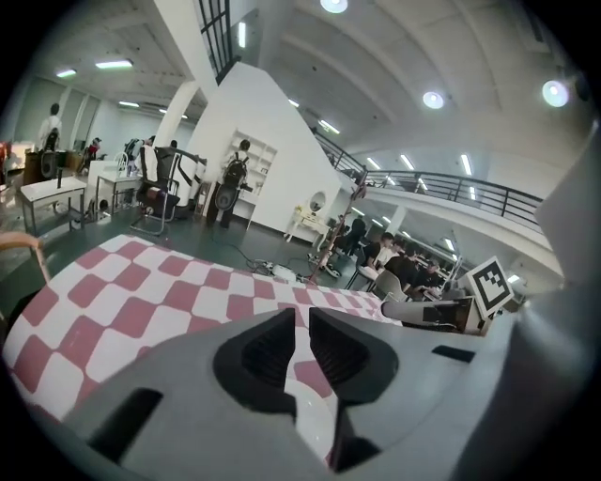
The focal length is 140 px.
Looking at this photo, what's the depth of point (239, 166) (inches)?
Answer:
82.6 in
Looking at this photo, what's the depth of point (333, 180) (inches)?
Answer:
152.1 in
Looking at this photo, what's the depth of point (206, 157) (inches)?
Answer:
98.6 in
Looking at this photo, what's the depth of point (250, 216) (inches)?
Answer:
135.0 in
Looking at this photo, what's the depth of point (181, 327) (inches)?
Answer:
7.4 in
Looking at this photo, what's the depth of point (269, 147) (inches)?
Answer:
113.5 in
